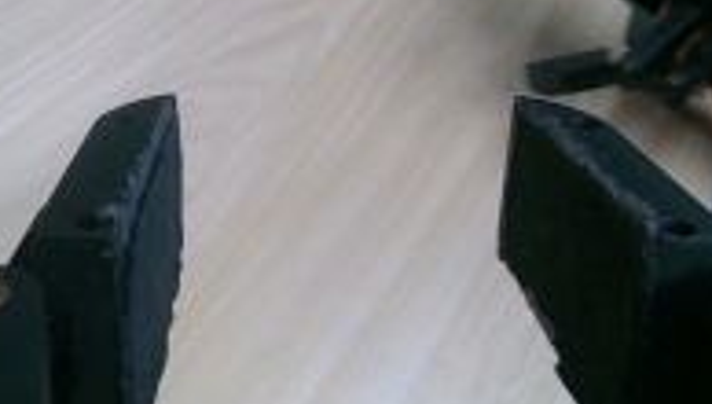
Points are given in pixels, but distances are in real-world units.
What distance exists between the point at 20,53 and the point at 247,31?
4.35 inches

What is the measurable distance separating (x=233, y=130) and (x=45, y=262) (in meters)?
0.278

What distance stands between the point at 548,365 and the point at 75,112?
9.20 inches

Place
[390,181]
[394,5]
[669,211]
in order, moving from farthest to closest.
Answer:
[394,5], [390,181], [669,211]

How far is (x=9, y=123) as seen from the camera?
294mm

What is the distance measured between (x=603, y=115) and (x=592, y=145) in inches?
16.12

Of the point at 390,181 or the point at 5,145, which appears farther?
the point at 390,181

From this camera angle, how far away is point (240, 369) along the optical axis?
0.300 meters

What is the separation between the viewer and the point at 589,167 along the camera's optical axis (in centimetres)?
8.5

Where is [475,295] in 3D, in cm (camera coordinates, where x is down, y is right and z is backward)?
(4.1, 5.2, -37.1)

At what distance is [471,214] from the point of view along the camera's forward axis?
39.3 cm

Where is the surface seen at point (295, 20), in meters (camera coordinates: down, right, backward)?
(-0.092, -0.031, -0.396)

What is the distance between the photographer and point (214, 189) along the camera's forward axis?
1.077 ft

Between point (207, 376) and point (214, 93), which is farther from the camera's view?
point (214, 93)

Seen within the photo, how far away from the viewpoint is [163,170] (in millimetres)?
90

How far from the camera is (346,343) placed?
1.073 ft

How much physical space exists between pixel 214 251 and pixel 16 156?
85 mm

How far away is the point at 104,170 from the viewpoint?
0.271 ft

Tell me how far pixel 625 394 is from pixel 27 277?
56mm

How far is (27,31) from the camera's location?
31.6cm

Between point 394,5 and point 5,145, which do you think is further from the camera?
point 394,5

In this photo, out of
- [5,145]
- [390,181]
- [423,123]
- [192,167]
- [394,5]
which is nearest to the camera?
[5,145]

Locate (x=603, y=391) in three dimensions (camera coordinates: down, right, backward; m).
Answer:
(0.018, 0.024, -0.083)
